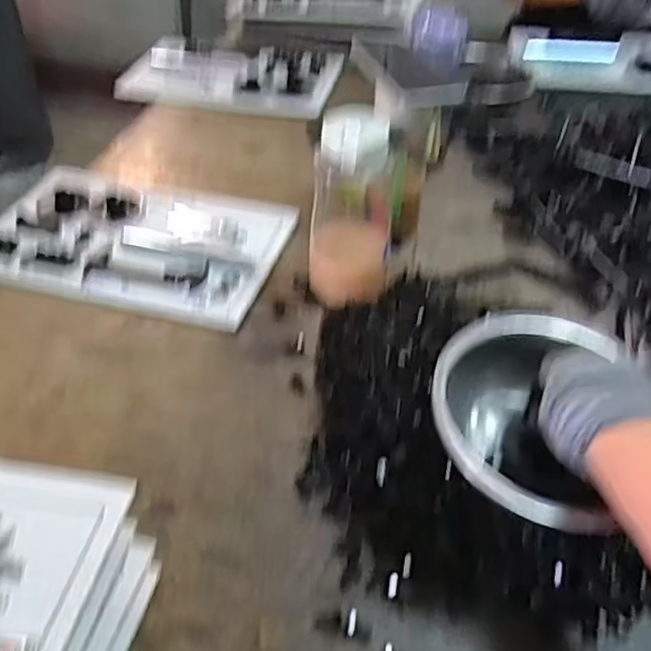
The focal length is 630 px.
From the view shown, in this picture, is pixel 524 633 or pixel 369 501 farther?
pixel 369 501

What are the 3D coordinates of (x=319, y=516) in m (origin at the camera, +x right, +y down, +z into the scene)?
(-0.005, 0.161, 0.528)

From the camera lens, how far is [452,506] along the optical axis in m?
0.499

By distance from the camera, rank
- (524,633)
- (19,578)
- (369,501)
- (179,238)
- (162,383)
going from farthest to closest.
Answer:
(179,238) → (162,383) → (369,501) → (524,633) → (19,578)

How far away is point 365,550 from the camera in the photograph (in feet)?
1.656

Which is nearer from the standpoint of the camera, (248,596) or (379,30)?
(248,596)

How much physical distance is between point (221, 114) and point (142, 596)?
2.761 ft

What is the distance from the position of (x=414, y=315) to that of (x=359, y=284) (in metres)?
0.078

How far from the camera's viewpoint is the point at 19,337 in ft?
2.231

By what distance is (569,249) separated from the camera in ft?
2.582

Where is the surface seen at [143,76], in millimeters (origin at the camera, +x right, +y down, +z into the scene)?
(-343, -470, 1184)

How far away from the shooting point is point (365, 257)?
0.716 metres

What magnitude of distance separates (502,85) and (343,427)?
749 mm

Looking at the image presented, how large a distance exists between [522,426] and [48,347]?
48.7 centimetres

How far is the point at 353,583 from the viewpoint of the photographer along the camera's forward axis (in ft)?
1.597

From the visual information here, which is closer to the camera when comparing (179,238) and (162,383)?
(162,383)

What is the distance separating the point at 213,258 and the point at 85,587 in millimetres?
458

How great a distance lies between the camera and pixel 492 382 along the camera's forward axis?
20.29 inches

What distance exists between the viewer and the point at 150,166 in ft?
3.129

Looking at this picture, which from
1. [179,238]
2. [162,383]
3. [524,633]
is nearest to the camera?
[524,633]

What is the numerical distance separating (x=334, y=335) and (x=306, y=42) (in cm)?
84.2

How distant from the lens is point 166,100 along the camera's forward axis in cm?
111.7

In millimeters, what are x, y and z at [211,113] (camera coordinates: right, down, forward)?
(-197, -367, 1085)
